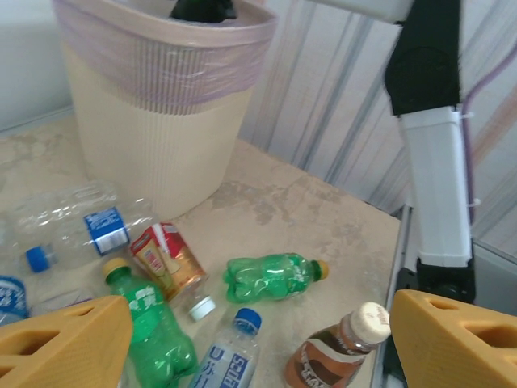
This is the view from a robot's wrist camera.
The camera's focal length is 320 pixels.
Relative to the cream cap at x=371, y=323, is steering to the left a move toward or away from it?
Away from
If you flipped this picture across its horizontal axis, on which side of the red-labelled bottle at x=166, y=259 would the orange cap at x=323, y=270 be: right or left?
Right
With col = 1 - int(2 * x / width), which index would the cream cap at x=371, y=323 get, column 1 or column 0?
Column 0
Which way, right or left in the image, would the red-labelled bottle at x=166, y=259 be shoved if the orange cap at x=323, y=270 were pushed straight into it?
Left
